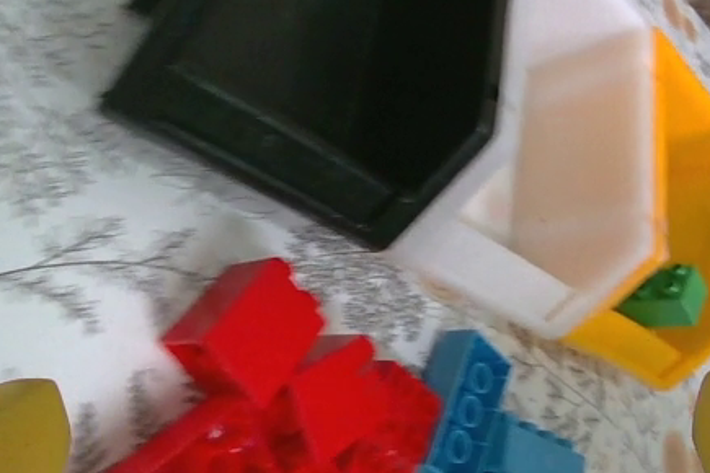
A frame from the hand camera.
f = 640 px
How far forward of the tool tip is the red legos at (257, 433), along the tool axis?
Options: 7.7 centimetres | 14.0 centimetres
7.7 centimetres
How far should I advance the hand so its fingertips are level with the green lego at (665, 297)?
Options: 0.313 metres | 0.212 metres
0.212 metres
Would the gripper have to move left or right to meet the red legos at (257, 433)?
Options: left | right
left
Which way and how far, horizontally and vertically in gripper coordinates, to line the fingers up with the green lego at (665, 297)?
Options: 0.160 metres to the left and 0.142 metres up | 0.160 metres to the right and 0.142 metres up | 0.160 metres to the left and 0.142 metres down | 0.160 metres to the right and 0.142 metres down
0.160 metres to the right and 0.142 metres down
